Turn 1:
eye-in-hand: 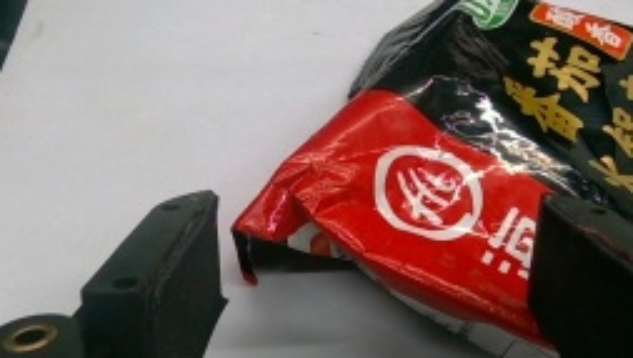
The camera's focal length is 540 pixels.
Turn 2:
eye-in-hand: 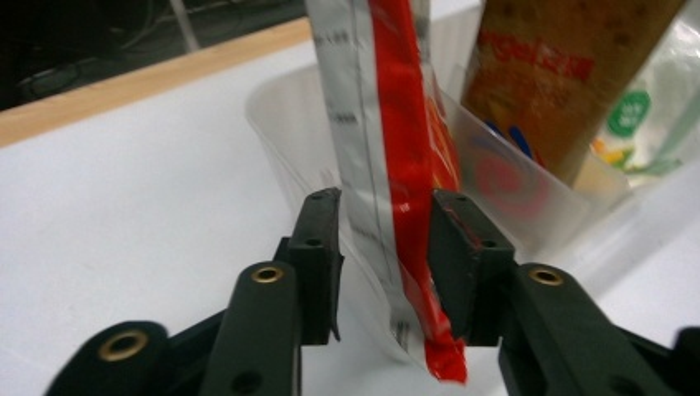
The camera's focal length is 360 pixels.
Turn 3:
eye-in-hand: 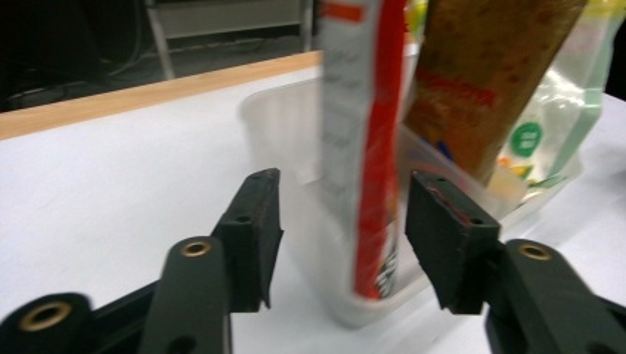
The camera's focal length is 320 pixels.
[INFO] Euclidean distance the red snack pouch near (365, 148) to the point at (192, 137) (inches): 9.5
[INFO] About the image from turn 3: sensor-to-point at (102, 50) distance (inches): 64.5
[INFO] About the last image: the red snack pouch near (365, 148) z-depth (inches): 4.6
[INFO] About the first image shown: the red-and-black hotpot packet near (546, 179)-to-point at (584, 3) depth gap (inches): 4.6
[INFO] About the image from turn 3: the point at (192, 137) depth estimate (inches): 12.3
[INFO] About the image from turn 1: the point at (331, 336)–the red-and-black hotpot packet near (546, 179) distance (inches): 2.5
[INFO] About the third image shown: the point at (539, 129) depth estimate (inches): 8.9
